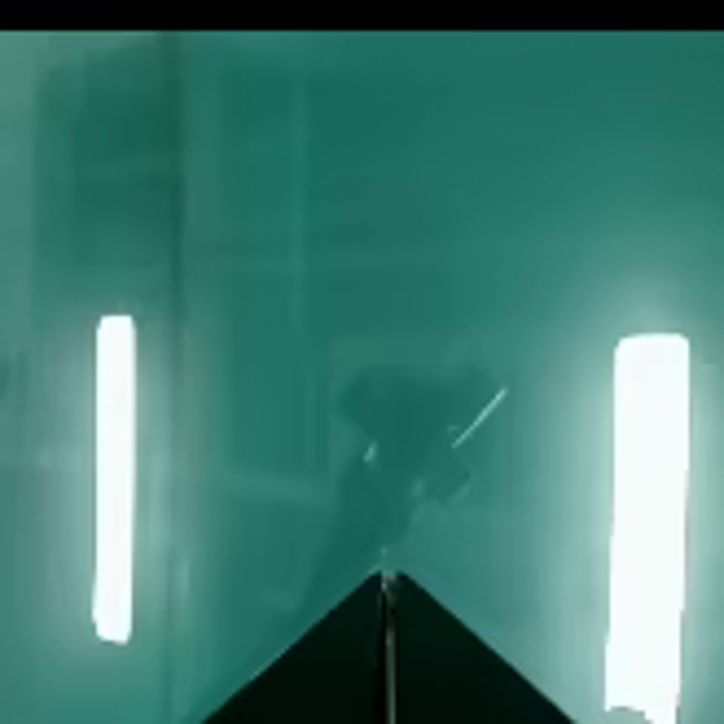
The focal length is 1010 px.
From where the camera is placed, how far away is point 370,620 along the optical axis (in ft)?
0.48

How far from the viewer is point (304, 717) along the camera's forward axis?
0.367 ft

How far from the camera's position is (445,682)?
12.4cm

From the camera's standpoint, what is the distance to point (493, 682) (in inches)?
4.85

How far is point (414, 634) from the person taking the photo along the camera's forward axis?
14.1 cm

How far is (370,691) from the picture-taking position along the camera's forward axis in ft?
0.40

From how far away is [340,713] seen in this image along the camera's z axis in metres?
0.11
